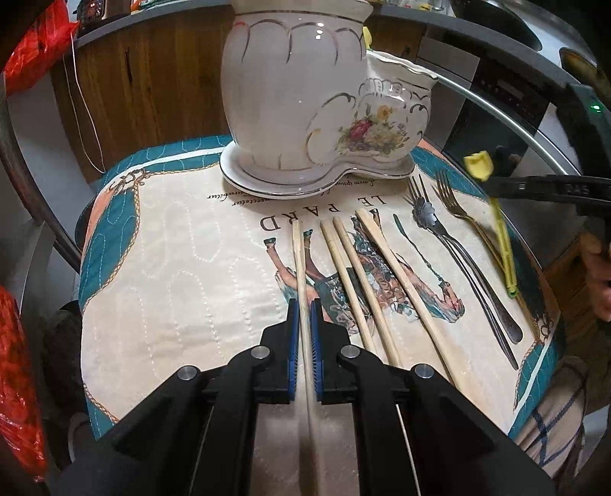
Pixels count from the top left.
The range from the camera to point column 197, row 337 is 0.110 m.
The depth of point column 107, row 212 is 0.149 m.
Between point column 288, row 61 and point column 362, row 213, the nearer to the camera turns out to be point column 288, row 61.
Along the camera's viewing axis, point column 161, row 94 is 0.651 m out.
A straight line from point column 288, row 61 to point column 396, row 94 would be 0.086 m long.
The photo places point column 396, row 94 at a depth of 0.130 m.
The actual distance between point column 107, row 212 and point column 197, row 337 is close to 0.142 m.
Measured from the camera, point column 347, row 270 is 0.148 m away.
